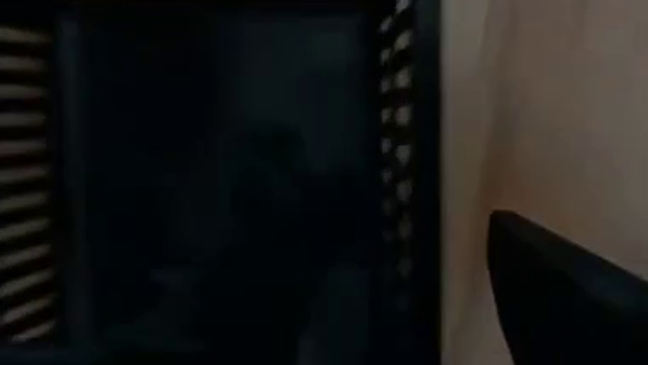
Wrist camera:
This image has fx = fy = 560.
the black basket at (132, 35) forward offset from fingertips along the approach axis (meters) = 0.044
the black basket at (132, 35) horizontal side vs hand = left
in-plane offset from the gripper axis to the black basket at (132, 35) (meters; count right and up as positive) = (-0.067, 0.034)
